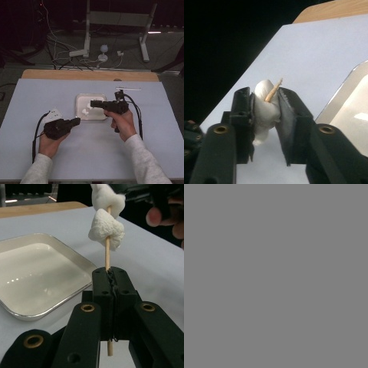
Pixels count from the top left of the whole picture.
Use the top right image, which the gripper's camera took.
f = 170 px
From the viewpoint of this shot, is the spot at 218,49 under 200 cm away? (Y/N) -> Y
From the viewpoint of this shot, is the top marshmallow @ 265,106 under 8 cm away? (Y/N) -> N
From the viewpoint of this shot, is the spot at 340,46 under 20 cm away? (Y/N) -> N
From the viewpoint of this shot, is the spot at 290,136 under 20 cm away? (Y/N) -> Y
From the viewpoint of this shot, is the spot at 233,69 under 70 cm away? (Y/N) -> N
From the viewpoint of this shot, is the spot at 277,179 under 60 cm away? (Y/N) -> Y
